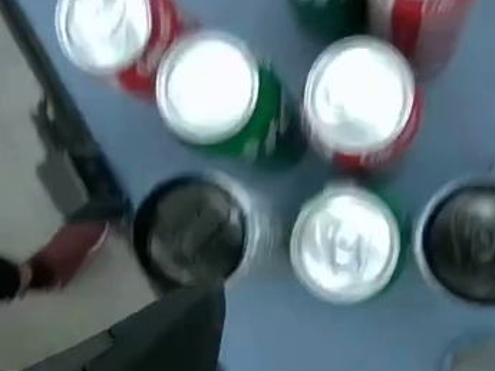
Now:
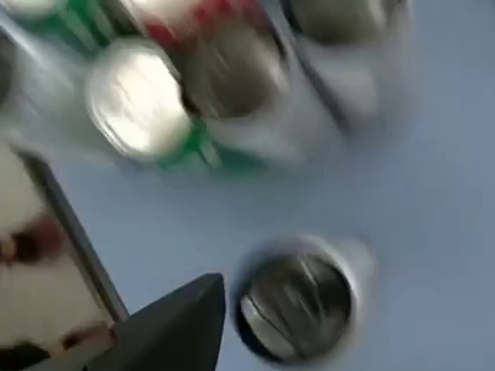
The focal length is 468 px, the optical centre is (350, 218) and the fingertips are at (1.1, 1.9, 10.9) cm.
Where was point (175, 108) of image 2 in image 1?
[382, 256]
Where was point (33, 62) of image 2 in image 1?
[248, 214]
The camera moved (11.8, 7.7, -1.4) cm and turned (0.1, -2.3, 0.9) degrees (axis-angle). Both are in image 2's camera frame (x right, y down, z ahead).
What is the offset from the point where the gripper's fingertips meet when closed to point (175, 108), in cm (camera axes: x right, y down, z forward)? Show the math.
Same point in image 1: (382, 256)
Lens distortion: small
Corrected for the turn = (382, 256) rotated by (-0.1, 2.3, -0.9) degrees = (402, 256)
Shift in x = 402 - 175 = 227 px
Pixels from centre = 402 - 350 = 52 px
Depth = (focal length × move right - pixels from centre × move ahead) / shift = (468 × 11.8 - 52 × (-1.4)) / 227 = (5522.4 - (-72.8)) / 227 = 5595.2 / 227 = 24.6 cm
Right of the camera = (x - centre x) × depth / focal length = (175 - 350) × 24.6 / 468 = -9.2 cm
Down from the camera = (y - centre y) × depth / focal length = (108 - 218) × 24.6 / 468 = -5.8 cm
Offset = (right, down, depth) - fingertips = (-9.2, -5.8, 24.6) - (1.1, 1.9, 10.9) = (-10.3, -7.7, 13.7) cm
Is that point where the fingertips would close? no
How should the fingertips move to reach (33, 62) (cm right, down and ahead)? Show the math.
Same point in image 1: (248, 214)
Lens distortion: small
Corrected for the turn = (248, 214) rotated by (-0.1, 2.3, -0.9) degrees = (267, 216)
Shift in x = 267 - 33 = 234 px
Pixels from centre = 267 - 350 = -83 px
Depth = (focal length × move right - pixels from centre × move ahead) / shift = (468 × 11.8 - (-83) × (-1.4)) / 234 = (5522.4 - 116.2) / 234 = 5406.2 / 234 = 23.1 cm
Right of the camera ≈ -15.9 cm
Down from the camera ≈ -7.9 cm
Offset = (right, down, depth) - fingertips = (-15.9, -7.9, 23.1) - (1.1, 1.9, 10.9) = (-17.0, -9.8, 12.2) cm
Is that point where the fingertips would close? no
